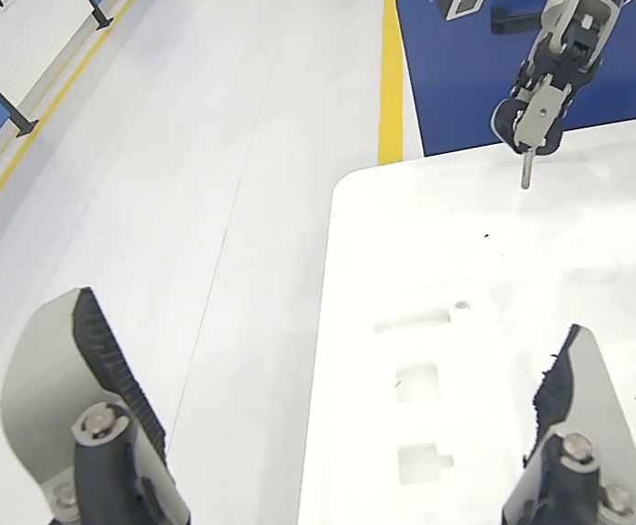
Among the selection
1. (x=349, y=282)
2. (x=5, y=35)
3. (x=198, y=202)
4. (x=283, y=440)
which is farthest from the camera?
(x=5, y=35)

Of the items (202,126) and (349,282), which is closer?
(349,282)

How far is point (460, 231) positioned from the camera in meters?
0.639

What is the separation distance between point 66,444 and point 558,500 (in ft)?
0.313

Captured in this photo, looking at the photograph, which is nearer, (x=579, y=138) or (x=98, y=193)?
(x=579, y=138)

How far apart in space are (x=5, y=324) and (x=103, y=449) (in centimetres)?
230.4

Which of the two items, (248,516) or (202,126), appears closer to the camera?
(248,516)

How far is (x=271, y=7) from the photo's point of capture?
2.980m

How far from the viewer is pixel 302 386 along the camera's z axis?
4.109 feet

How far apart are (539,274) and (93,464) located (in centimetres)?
57.7

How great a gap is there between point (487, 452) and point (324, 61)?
228.3 cm

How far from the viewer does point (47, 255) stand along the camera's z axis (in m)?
2.149

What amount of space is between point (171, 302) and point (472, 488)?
56.43 inches

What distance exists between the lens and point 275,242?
1.649 metres

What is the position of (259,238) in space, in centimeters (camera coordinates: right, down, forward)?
(-22.2, -8.9, 169.4)

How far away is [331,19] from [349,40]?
31.9cm

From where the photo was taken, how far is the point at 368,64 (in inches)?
86.28

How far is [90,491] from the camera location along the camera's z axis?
74 millimetres

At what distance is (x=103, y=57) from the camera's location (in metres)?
3.530

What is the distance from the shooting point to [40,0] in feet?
11.578

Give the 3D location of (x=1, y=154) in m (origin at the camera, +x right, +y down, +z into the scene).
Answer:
(-2.202, -0.751, 3.134)

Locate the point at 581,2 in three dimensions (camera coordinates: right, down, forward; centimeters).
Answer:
(19.5, -19.4, 32.1)

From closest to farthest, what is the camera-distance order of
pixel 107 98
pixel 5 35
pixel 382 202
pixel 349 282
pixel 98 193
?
pixel 349 282 → pixel 382 202 → pixel 98 193 → pixel 107 98 → pixel 5 35
